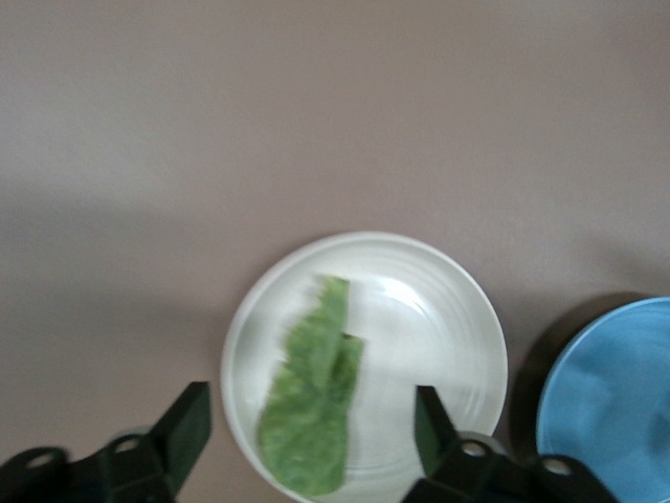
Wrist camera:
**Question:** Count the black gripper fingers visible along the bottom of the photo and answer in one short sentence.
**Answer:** There are two black gripper fingers visible.

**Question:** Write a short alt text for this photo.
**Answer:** A green leaf lies on a white plate beside a blue bowl, with black gripper fingers at the bottom of the view.

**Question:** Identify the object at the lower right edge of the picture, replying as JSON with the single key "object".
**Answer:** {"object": "blue bowl"}

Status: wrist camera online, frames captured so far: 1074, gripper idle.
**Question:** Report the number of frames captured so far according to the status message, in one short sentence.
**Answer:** The status message reports 1074 frames captured so far.

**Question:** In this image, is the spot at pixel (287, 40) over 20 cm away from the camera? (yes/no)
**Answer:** yes

